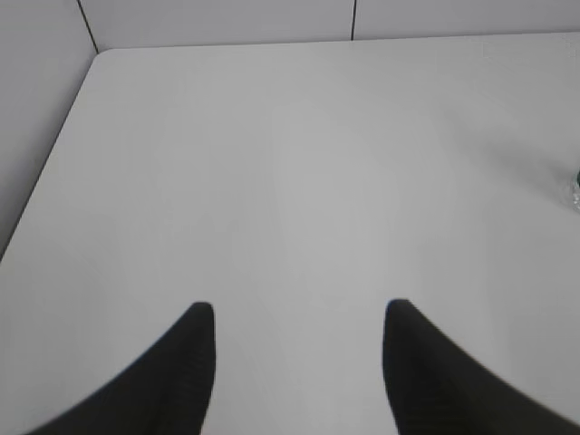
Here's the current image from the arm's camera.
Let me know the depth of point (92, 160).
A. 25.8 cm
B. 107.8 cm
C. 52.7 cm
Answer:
C. 52.7 cm
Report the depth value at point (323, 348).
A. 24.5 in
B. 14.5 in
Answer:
B. 14.5 in
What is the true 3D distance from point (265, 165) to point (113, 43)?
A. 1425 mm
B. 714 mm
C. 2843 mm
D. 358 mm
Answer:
D. 358 mm
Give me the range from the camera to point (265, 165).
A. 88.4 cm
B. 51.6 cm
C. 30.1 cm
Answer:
B. 51.6 cm
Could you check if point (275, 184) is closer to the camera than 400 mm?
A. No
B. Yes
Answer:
A. No
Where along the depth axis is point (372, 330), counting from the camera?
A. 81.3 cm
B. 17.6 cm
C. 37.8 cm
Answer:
C. 37.8 cm
